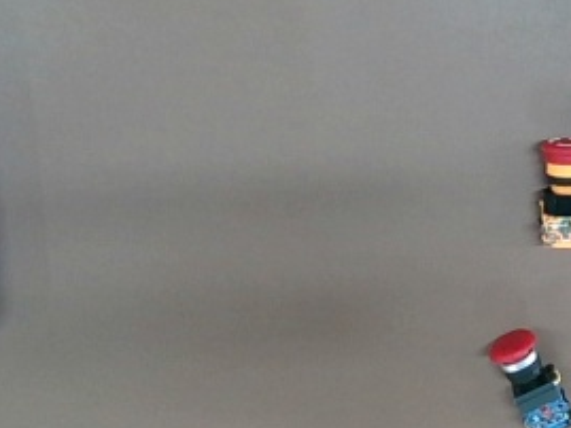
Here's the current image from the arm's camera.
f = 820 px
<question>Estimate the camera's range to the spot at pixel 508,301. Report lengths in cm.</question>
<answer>62 cm</answer>
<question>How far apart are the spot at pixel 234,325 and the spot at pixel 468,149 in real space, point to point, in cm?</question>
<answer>23 cm</answer>
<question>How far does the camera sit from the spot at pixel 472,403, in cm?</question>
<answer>64 cm</answer>
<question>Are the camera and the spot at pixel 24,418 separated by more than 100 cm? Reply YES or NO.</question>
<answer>NO</answer>
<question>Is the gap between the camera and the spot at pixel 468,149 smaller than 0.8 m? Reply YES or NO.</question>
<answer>YES</answer>
